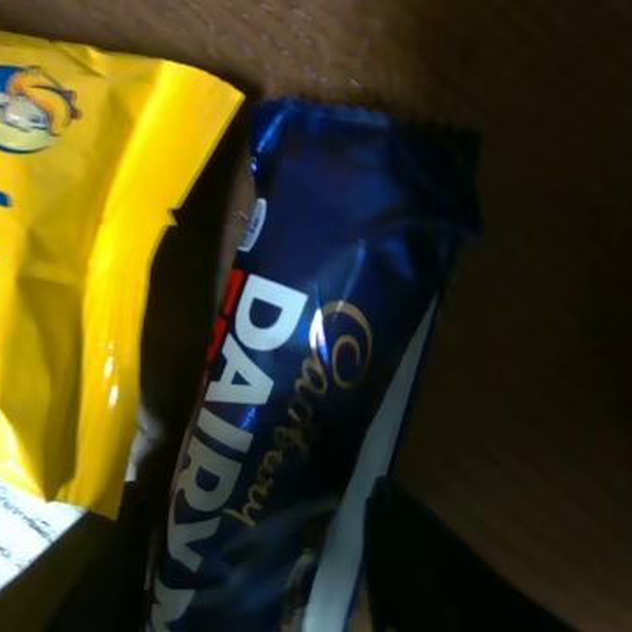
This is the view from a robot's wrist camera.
<question>left shift needed to align gripper with the dark blue Cadbury packet at pixel [362, 222]?</question>
<answer>nope</answer>
<question>Tell me how far into the scene the dark blue Cadbury packet at pixel [362, 222] sits, measured from the camera. Use metres. No need to be exact.</question>
<answer>The camera is 0.07 m from the dark blue Cadbury packet at pixel [362, 222].</answer>
